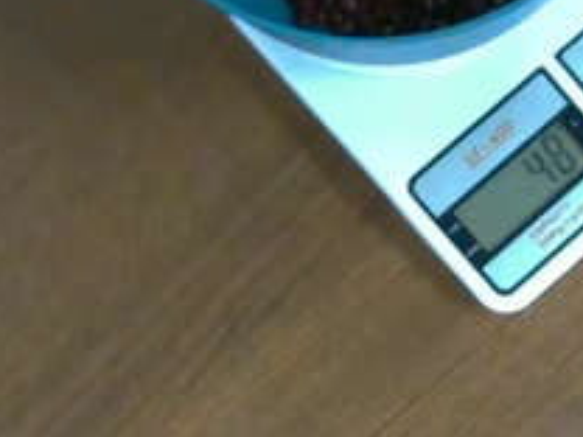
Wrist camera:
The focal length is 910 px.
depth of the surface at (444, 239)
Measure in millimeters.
328 mm.
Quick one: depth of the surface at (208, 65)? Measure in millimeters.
381 mm.
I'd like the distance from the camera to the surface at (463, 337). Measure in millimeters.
338 mm.
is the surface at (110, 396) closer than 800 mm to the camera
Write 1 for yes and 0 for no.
1
